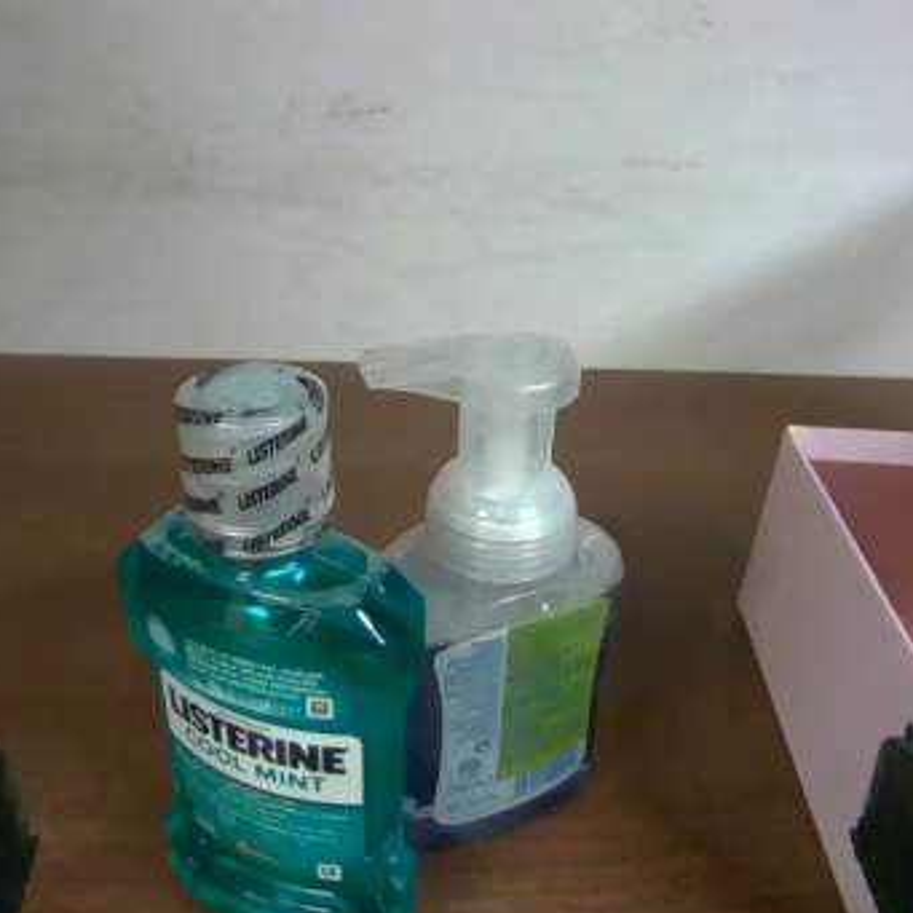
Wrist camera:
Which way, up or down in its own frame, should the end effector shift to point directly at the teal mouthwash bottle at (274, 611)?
Down.
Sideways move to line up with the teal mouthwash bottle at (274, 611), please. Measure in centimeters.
Left: 3.7 centimetres.
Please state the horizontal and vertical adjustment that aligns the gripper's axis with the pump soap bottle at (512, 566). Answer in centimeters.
Right: 1.7 centimetres, down: 4.9 centimetres.
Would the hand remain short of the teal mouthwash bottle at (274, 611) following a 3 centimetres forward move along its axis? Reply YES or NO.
YES.
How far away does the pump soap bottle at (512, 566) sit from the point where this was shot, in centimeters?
23.1 centimetres.
